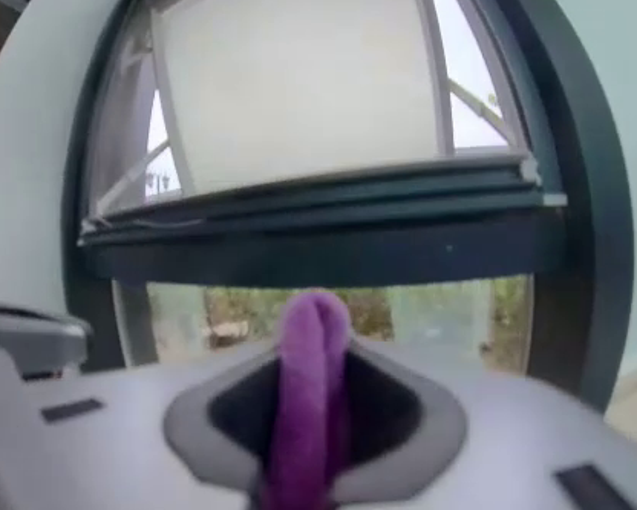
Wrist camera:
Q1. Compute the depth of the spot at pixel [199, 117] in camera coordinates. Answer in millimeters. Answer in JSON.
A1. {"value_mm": 570}

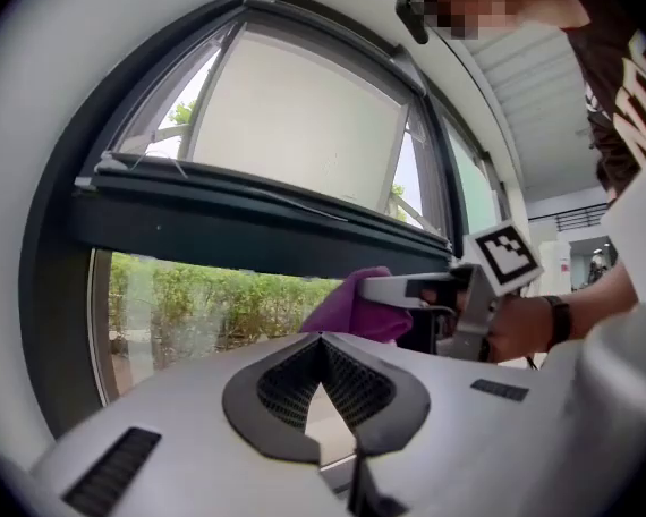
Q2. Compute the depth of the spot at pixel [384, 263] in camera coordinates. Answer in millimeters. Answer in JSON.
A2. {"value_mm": 317}

